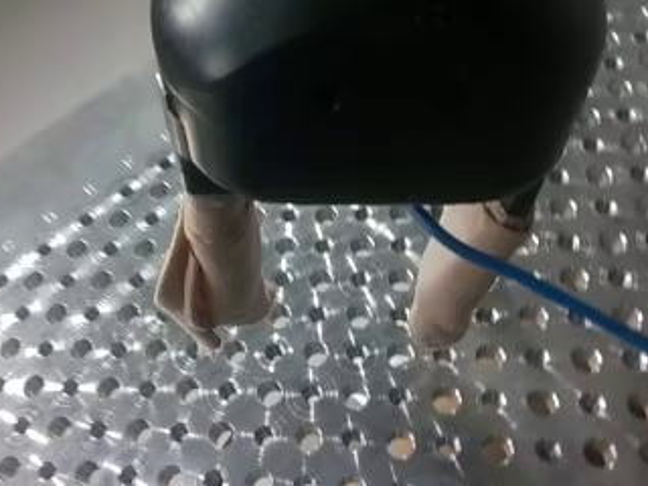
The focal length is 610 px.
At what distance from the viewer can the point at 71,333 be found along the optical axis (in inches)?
8.81

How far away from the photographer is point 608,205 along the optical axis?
0.725 ft

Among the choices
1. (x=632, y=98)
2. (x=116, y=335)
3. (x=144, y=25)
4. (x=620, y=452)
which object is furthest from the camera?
(x=144, y=25)

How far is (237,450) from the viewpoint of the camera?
0.192 metres

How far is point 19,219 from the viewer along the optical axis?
0.256 metres

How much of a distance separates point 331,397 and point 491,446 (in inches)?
1.99

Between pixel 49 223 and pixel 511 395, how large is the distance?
7.50 inches

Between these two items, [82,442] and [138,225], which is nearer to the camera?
[82,442]

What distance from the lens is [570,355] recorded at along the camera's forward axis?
19.4cm

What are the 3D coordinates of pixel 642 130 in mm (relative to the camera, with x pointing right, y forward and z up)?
(120, 236, 42)

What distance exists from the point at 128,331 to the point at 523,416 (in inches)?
5.39

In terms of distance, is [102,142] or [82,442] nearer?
[82,442]

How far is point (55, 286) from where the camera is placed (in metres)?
0.236

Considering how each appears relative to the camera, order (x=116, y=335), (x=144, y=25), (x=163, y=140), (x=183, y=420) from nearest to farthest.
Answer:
(x=183, y=420), (x=116, y=335), (x=163, y=140), (x=144, y=25)

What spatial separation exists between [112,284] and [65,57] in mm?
146

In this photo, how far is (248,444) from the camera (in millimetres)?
193

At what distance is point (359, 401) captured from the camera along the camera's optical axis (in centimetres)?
19.5

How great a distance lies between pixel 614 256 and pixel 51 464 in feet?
0.653

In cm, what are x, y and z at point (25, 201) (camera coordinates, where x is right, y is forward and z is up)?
(-12.7, 26.1, 1.8)

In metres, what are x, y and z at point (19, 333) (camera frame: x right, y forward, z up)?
(-0.114, 0.227, -0.034)

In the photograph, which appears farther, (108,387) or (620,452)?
(108,387)

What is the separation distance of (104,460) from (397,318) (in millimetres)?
107

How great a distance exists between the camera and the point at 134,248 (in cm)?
24.1
